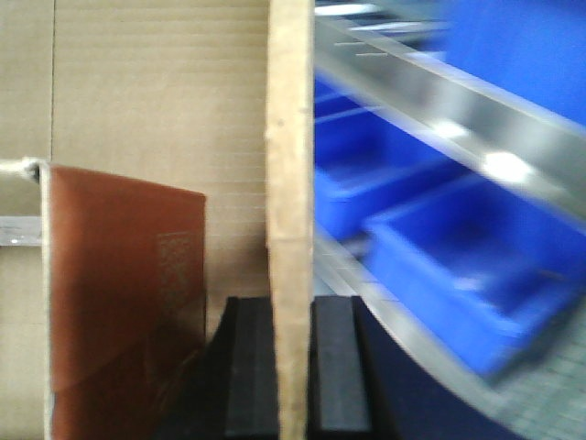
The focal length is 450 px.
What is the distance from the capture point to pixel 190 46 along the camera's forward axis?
271 millimetres

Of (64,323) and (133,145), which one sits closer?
(64,323)

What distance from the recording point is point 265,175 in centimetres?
26.2

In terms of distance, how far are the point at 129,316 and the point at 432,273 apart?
0.805m

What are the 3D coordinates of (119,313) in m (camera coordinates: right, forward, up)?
(-0.050, 0.133, -0.031)

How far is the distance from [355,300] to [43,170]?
75 millimetres

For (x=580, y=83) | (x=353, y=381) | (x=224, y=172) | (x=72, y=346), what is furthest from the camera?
(x=580, y=83)

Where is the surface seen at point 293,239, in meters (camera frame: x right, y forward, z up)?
(0.000, 0.083, -0.006)

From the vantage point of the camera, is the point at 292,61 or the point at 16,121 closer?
the point at 292,61

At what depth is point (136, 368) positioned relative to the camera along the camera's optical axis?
14.6 centimetres

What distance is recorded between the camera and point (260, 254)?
0.258 m

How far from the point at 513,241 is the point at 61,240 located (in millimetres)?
1057

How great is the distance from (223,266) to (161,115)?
0.324 ft

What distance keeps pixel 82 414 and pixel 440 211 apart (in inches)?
38.21

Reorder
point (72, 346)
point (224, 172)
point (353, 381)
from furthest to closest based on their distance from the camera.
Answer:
point (224, 172) > point (72, 346) > point (353, 381)

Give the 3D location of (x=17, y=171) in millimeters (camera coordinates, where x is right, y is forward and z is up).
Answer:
(-69, 116, 9)

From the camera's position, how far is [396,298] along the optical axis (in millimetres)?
962

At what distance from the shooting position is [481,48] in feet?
2.073

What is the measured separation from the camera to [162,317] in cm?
16.7

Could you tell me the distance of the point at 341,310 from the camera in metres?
0.099

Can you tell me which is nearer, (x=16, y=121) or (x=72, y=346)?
(x=72, y=346)

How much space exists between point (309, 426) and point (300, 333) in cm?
1.6

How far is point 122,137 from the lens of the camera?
0.901ft
